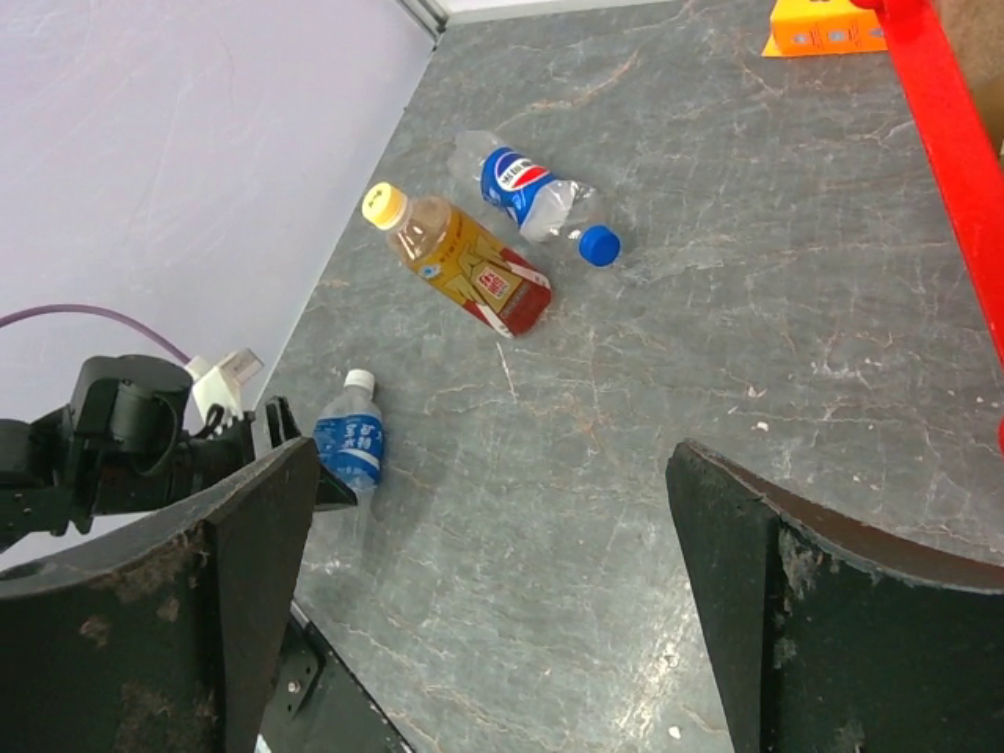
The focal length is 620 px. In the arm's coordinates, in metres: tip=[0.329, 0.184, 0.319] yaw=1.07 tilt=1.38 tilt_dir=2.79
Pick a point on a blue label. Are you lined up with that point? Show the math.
Blue label: at (510, 179)
Going straight down, the gripper lands at: (792, 578)
Offset right in the picture ≈ -0.153 m
Offset up in the picture ≈ 0.350 m
Picture right, in the arm's axes = (cos(yaw), sin(yaw)) = (cos(1.07), sin(1.07)) = (0.480, 0.877)
Picture up, in the arm's axes = (-sin(yaw), cos(yaw)) = (-0.877, 0.480)
Move = offset right × picture right + offset up × picture up = -0.153 × (0.480, 0.877) + 0.350 × (-0.877, 0.480) = (-0.380, 0.034) m
Goal = tip + move = (0.329, 0.184) + (-0.380, 0.034) = (-0.051, 0.218) m
Length of the move = √((-0.380)² + 0.034²) = 0.382 m
Lined up (within 0.02 m)? 0.382 ≥ 0.02, so no
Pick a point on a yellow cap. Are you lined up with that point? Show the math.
Yellow cap: at (385, 204)
Going straight down, the gripper lands at: (792, 578)
Offset right in the picture ≈ -0.178 m
Offset up in the picture ≈ 0.250 m
Picture right, in the arm's axes = (cos(yaw), sin(yaw)) = (cos(1.07), sin(1.07)) = (0.480, 0.877)
Picture up, in the arm's axes = (-sin(yaw), cos(yaw)) = (-0.877, 0.480)
Move = offset right × picture right + offset up × picture up = -0.178 × (0.480, 0.877) + 0.250 × (-0.877, 0.480) = (-0.305, -0.036) m
Goal = tip + move = (0.329, 0.184) + (-0.305, -0.036) = (0.024, 0.148) m
Length of the move = √((-0.305)² + (-0.036)²) = 0.307 m
Lined up (within 0.02 m)? 0.307 ≥ 0.02, so no
